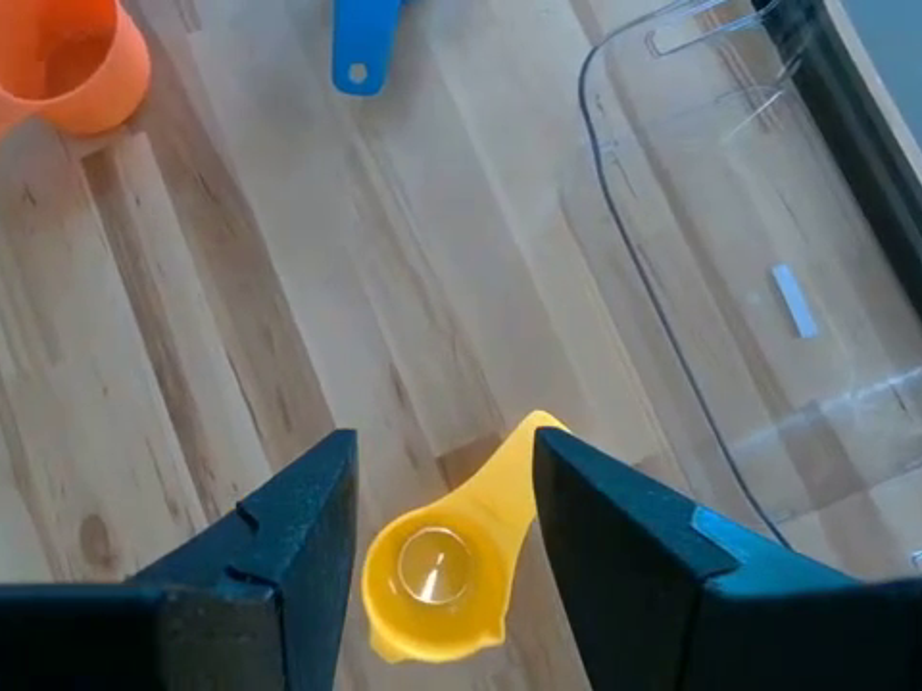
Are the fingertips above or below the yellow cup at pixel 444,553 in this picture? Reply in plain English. The fingertips appear above the yellow cup at pixel 444,553 in the picture.
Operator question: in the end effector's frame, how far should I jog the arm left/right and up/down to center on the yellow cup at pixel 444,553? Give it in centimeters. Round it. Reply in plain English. The alignment correction needed for the yellow cup at pixel 444,553 in the gripper's frame is 2 centimeters to the right and 17 centimeters down.
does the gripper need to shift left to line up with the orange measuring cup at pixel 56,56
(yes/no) Yes
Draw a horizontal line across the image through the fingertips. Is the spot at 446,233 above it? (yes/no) Yes.
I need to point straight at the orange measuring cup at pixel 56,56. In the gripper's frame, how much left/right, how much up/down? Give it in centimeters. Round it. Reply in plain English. The in-plane displacement from the gripper axis to the orange measuring cup at pixel 56,56 amounts to 22 centimeters to the left and 9 centimeters up.
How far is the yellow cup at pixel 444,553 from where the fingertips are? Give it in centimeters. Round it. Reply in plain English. The yellow cup at pixel 444,553 lies roughly 24 centimeters from the fingertips.
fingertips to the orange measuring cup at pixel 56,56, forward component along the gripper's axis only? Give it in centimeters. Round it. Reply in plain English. The forward offset of the orange measuring cup at pixel 56,56 from the gripper's fingertips along the gripper's axis is 33 centimeters.
